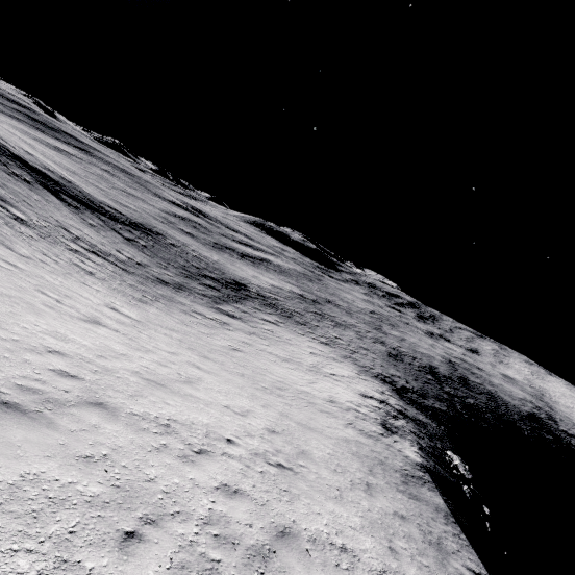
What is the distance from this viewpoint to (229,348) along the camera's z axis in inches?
780

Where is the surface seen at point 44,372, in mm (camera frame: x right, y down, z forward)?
(-4820, 1673, 6555)

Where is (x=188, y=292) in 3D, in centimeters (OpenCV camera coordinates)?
(-874, 38, 2896)

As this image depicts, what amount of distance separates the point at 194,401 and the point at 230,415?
117 centimetres

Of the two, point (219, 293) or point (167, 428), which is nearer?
point (167, 428)

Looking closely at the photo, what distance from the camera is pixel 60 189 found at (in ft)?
107

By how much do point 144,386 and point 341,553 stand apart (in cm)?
562

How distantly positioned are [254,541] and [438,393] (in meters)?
43.7

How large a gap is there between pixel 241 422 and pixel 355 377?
824 inches

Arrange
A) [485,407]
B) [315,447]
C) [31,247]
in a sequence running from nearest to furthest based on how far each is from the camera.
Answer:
[315,447], [31,247], [485,407]

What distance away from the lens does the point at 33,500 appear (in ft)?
12.6

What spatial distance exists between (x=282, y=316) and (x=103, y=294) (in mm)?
23983

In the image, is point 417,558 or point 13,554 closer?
point 13,554

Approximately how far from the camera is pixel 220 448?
24.7 feet

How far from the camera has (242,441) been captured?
8582mm

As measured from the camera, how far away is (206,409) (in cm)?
934

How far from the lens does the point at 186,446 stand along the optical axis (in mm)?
6829

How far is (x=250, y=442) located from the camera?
881 centimetres

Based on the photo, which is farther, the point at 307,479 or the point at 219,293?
the point at 219,293

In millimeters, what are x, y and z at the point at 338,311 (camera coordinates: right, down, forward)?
(9027, 4337, 60805)

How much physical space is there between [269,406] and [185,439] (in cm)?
585

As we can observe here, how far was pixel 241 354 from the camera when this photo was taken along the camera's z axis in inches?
774

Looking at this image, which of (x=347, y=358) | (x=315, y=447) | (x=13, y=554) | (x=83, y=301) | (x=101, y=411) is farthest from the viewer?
(x=347, y=358)
